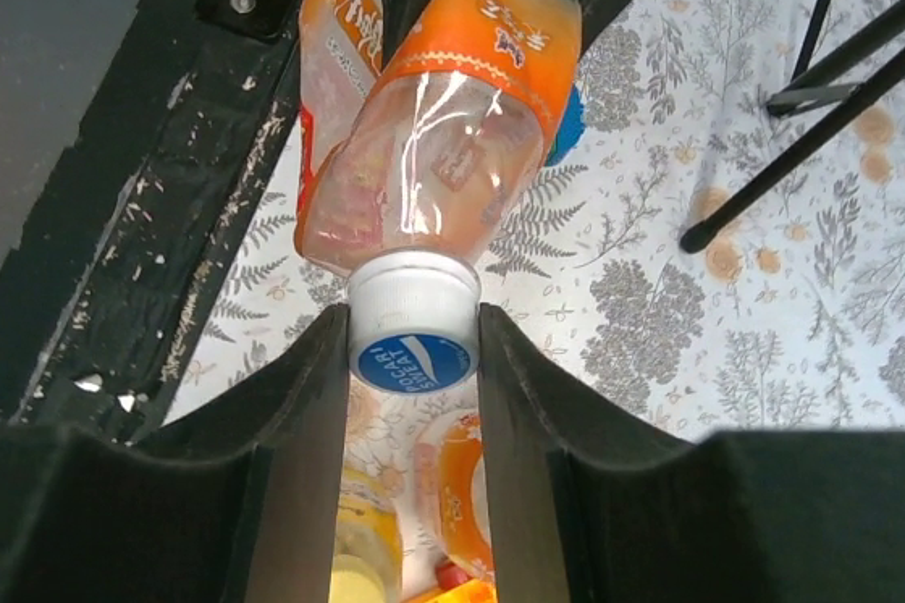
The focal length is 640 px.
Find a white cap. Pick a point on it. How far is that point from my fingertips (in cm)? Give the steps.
Where the fingertips would meet: at (416, 320), depth ≈ 14.9 cm
White cap: at (412, 296), depth ≈ 13.5 cm
Ahead = object depth − fingertip depth = 13.5 − 14.9 = -1.4 cm
Right of the fingertips ≈ -0.1 cm
Down from the fingertips ≈ -0.7 cm
Distance = √(ahead² + right² + down²) = √((-1.4)² + (-0.1)² + (-0.7)²) = 1.6 cm
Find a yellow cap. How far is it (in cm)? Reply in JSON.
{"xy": [354, 590], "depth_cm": 20.3}
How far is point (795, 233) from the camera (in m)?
0.509
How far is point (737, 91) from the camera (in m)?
0.542
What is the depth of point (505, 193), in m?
0.157
